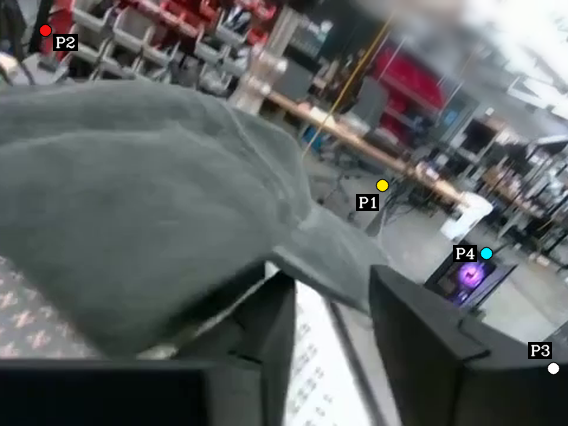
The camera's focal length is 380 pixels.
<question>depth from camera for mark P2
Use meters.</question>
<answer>2.21</answer>
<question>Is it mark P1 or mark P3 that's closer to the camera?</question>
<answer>mark P3</answer>
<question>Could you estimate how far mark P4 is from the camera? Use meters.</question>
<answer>2.21</answer>
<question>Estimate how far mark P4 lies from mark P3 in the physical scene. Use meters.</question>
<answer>2.48</answer>
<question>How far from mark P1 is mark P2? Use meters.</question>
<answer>3.33</answer>
